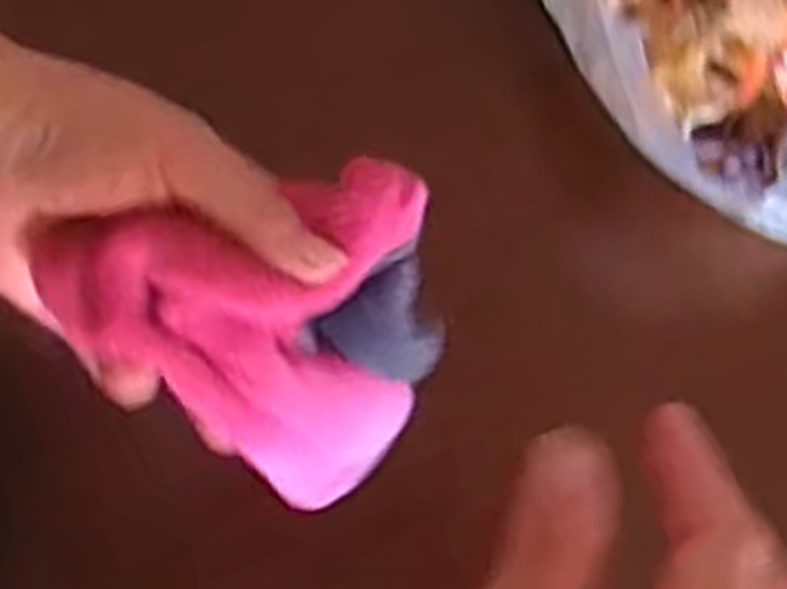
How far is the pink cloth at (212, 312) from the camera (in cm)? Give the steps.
Edges: (60, 334), (438, 334)
True size ~ 11.9 cm
Size in the image = 438 - 60 = 378 px
Focal length ~ 1250 px
Distance = focal length * true size / size in the image = 1250 * 11.9 / 378 = 39.4 cm
